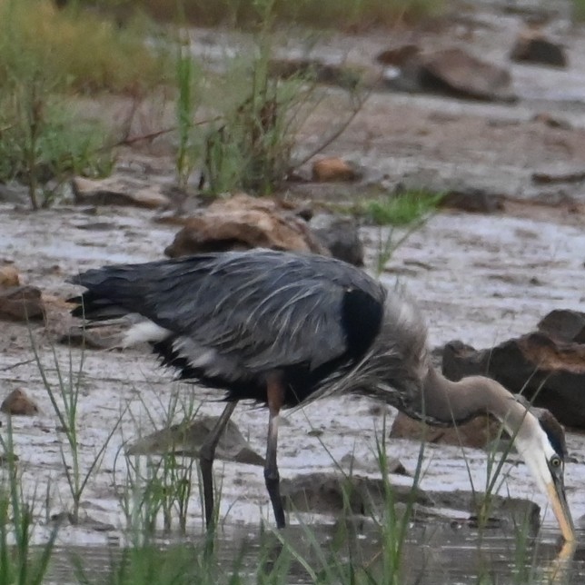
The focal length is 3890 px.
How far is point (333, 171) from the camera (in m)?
21.61
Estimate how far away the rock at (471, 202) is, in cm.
2078.1
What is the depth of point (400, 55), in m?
34.56
